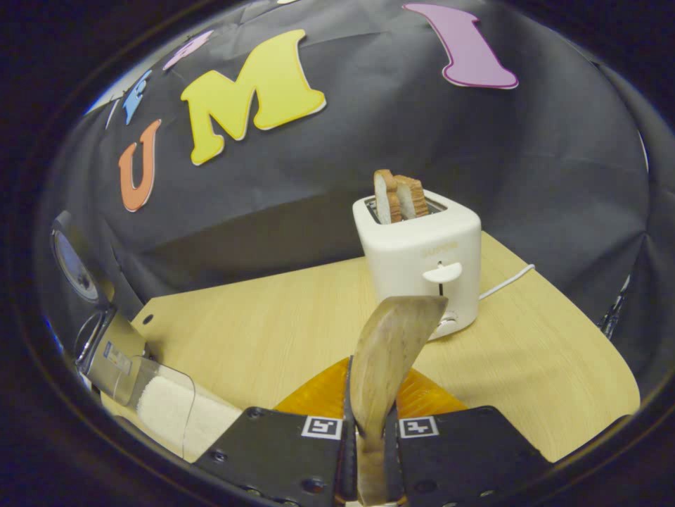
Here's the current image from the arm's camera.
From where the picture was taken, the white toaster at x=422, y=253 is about nineteen centimetres away.
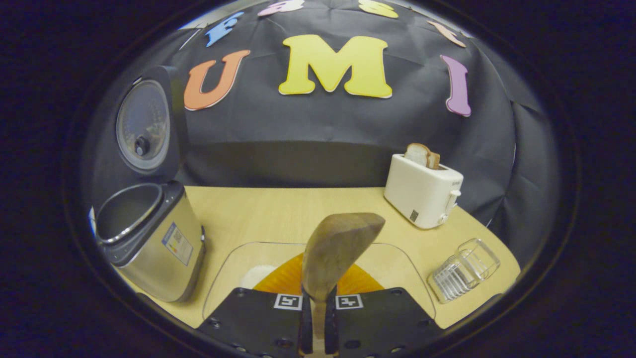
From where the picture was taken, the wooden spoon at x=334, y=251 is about seven centimetres away.
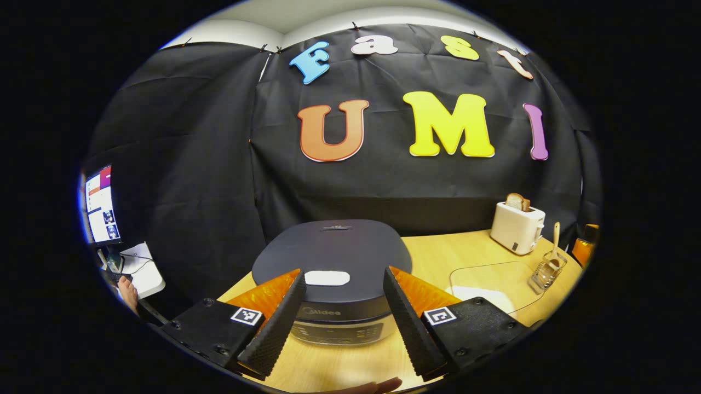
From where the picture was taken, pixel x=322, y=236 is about twenty-six centimetres away.
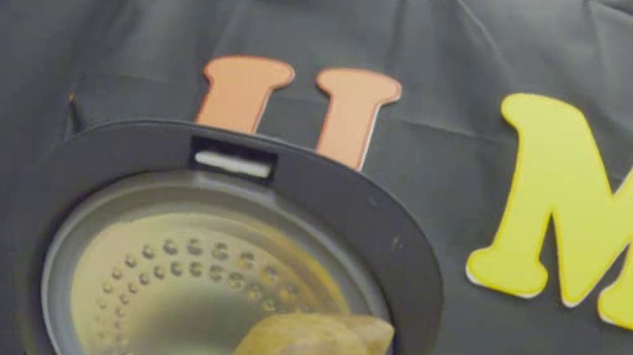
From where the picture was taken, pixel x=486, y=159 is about fifty-three centimetres away.
